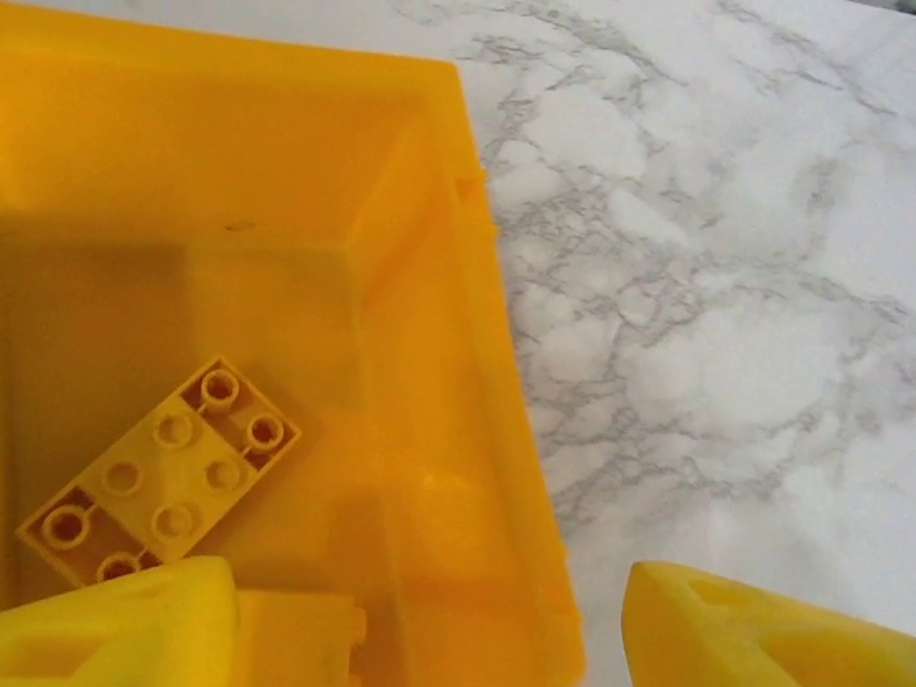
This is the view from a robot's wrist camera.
Input: If the yellow lego at column 160, row 486 is the target, which direction of camera turn would worsen the aim, left or right?
Output: right
Input: If this image were spun half a turn, would the gripper appear left of the yellow lego at column 160, row 486?
Output: yes
Input: Looking at this photo's reflection in a mirror, which side of the picture is the yellow bin at column 135, row 205 on, right or left?
Output: right
